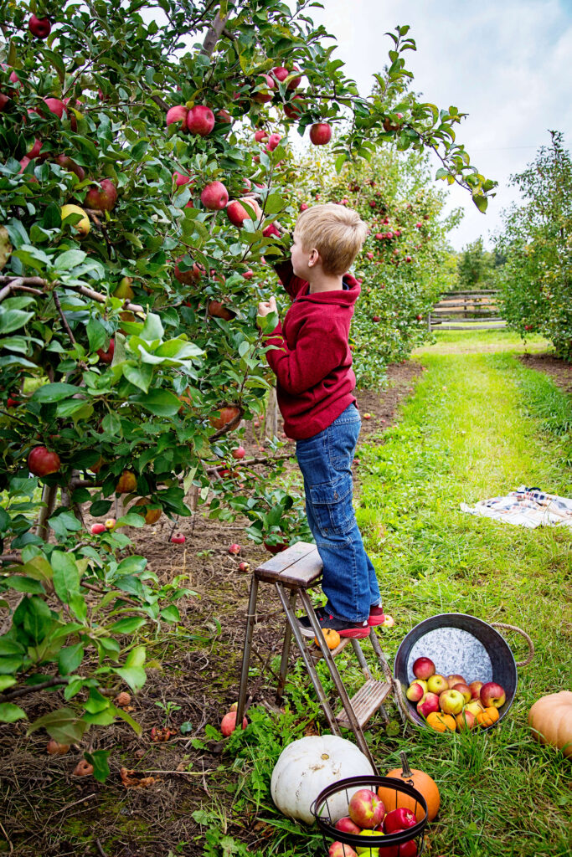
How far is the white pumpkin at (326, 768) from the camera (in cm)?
178.4
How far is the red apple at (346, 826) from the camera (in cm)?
159.8
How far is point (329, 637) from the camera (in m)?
2.035
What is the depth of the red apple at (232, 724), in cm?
216.8
